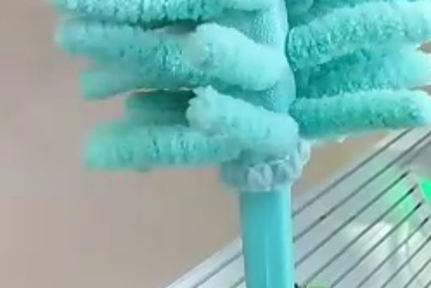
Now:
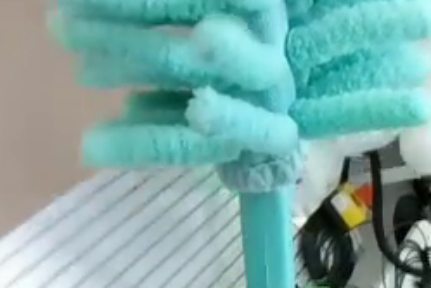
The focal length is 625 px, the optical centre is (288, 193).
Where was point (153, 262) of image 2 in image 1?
out of view
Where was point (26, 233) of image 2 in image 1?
[211, 264]
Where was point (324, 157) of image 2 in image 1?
out of view
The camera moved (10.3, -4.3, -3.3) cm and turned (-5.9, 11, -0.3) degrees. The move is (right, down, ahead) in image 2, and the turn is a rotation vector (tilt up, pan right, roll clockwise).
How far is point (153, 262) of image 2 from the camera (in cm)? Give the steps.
In image 1: out of view, so can't triangulate
Estimated depth ≈ 94.7 cm
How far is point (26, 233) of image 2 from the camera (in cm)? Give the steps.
In image 1: (211, 264)
Lens distortion: too large to triangulate
Estimated depth ≈ 77.7 cm
